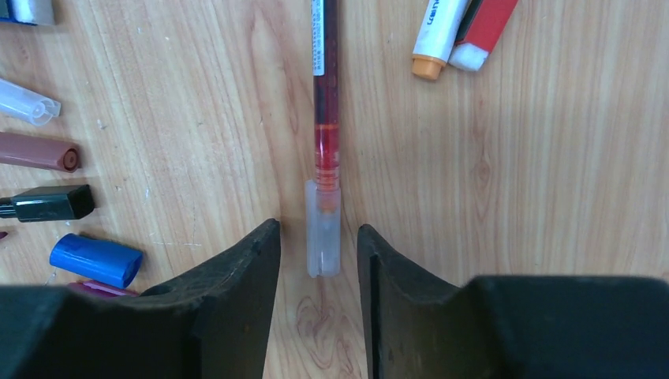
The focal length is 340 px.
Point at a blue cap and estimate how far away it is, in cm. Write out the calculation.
Location: (103, 260)
Edges: (89, 277), (102, 240)
Size in the image = sqrt((102 - 89)^2 + (277 - 240)^2) = 39 px
True size ≈ 1.6 cm
Depth = focal length * true size / size in the image = 340 * 1.6 / 39 = 13.9 cm
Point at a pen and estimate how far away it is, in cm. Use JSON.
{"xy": [321, 189], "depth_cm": 13.7}
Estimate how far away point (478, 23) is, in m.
0.115
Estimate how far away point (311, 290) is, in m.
0.163
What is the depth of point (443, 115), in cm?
13.7
